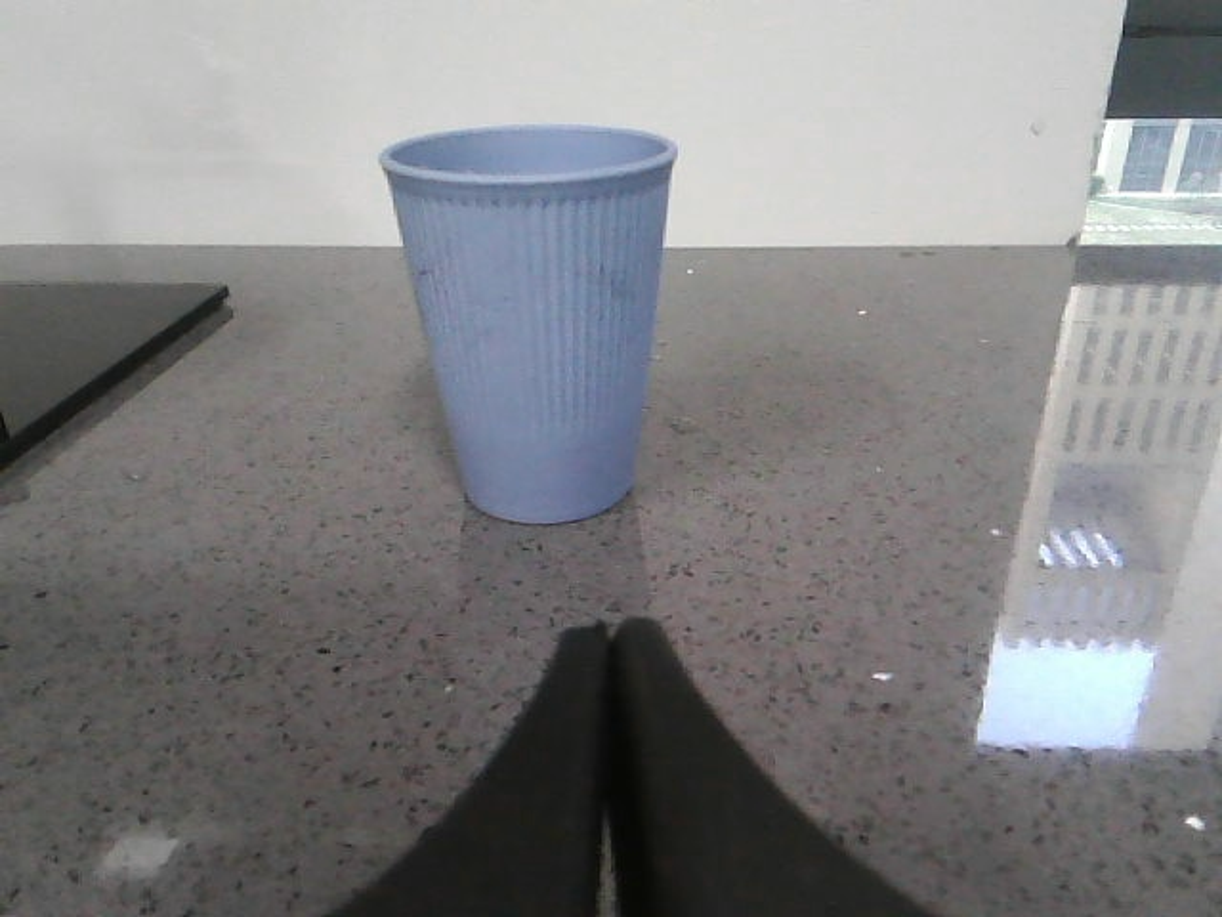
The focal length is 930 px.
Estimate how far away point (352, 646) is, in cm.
23.6
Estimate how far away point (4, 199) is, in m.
0.585
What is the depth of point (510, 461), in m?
0.272
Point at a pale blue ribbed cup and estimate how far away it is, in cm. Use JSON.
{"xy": [531, 224], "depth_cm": 23.1}
